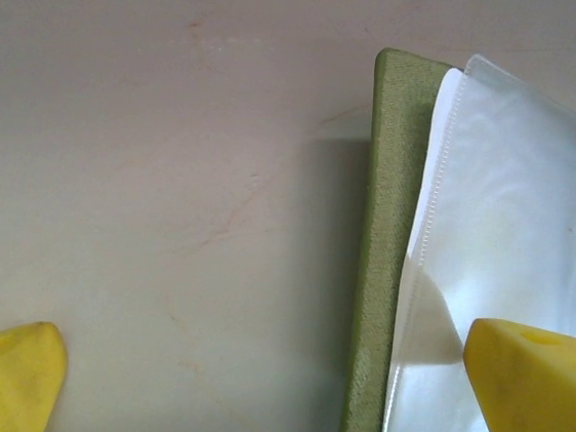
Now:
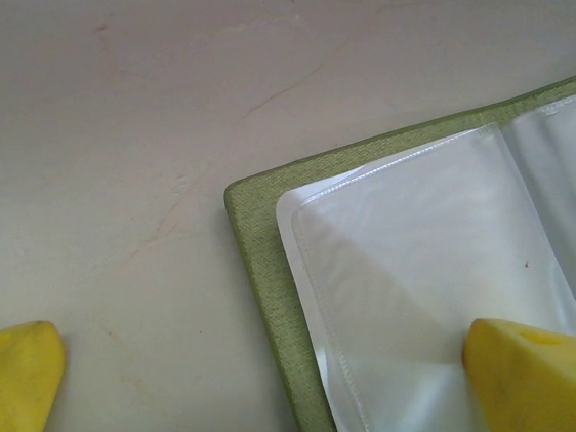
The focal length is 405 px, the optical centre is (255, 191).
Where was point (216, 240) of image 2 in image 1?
[282, 239]
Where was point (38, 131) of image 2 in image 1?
[123, 113]
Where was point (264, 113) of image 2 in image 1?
[334, 127]
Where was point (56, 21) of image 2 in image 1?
[151, 10]
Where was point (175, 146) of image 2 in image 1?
[252, 145]
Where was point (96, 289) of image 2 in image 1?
[165, 274]
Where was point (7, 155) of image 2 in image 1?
[90, 132]
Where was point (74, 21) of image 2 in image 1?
[168, 13]
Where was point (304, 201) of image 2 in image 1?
moved
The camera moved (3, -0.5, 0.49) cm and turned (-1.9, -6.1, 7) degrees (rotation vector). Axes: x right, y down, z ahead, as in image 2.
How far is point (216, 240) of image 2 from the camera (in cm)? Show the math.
Same point in image 1: (282, 239)
Lens distortion: small
Corrected for the turn = (282, 239) rotated by (1.9, 6.1, -7) degrees = (330, 220)
Disparity in x = 330 - 216 = 114 px
Pixels from centre = 330 - 255 = 75 px
Depth = (focal length * move right - pixels from centre * move ahead) / disparity = (405 * 3 - 75 * 0.49) / 114 = (1215 - 36.75) / 114 = 1178.25 / 114 = 10.3 cm
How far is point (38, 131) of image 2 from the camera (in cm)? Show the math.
Same point in image 1: (123, 113)
Lens distortion: small
Corrected for the turn = (123, 113) rotated by (1.9, 6.1, -7) degrees = (159, 115)
Disparity in x = 159 - 38 = 121 px
Pixels from centre = 159 - 255 = -96 px
Depth = (focal length * move right - pixels from centre * move ahead) / disparity = (405 * 3 - (-96) * 0.49) / 121 = (1215 - (-47.04)) / 121 = 1262.04 / 121 = 10.4 cm
